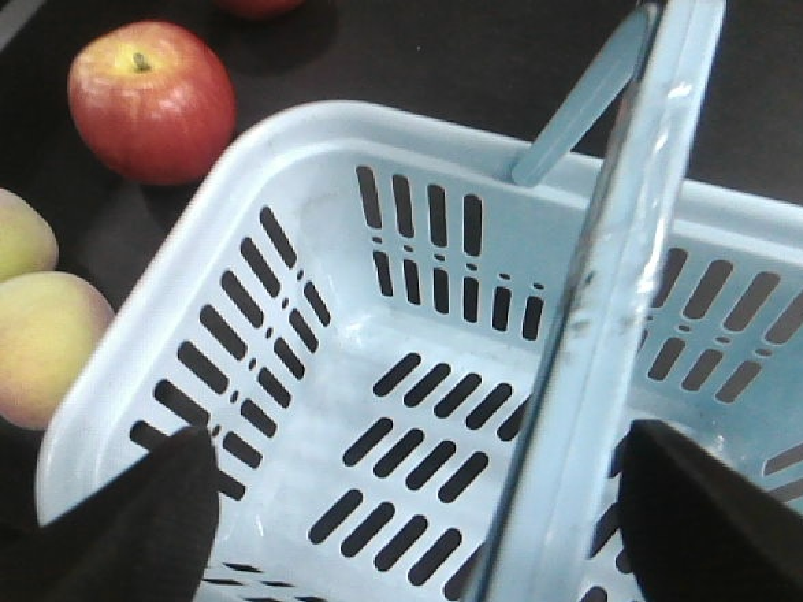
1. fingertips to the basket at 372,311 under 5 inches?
no
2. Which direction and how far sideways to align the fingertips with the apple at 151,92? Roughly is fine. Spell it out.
left by six inches
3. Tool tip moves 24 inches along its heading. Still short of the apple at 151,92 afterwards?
no
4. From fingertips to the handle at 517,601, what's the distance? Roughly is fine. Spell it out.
one inch
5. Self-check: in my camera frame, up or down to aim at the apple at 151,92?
up
